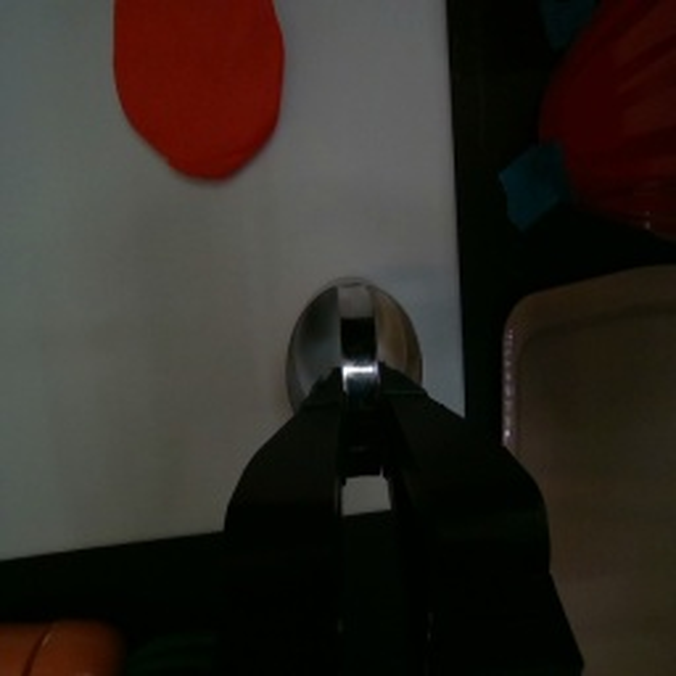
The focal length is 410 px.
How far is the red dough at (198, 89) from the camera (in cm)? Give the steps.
Actual size ≈ 7.2 cm
Edge pixels: (120, 89), (281, 89)
Size in pixels = 281 − 120 = 161 px
Depth = focal length × actual size ÷ size in pixels = 410 × 7.2 ÷ 161 = 18.3 cm
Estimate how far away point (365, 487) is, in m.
0.199
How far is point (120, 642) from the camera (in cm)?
20.1
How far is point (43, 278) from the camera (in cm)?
19.1
